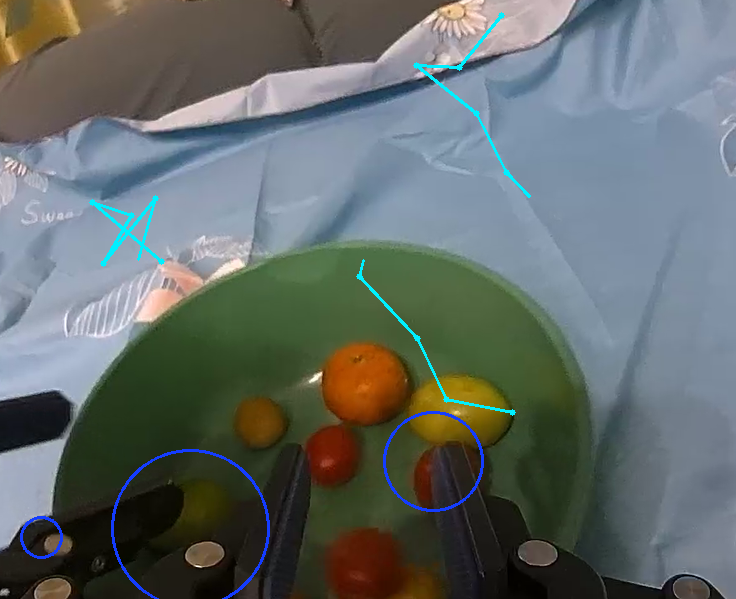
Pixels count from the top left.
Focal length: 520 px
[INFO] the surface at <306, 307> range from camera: 25.9 cm
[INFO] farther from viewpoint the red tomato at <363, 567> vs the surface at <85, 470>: the surface at <85, 470>
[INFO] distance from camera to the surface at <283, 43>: 55.0 cm
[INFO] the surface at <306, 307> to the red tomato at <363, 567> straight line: 13.5 cm
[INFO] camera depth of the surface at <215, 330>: 25.1 cm
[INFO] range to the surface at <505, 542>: 8.1 cm
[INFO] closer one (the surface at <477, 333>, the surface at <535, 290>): the surface at <477, 333>
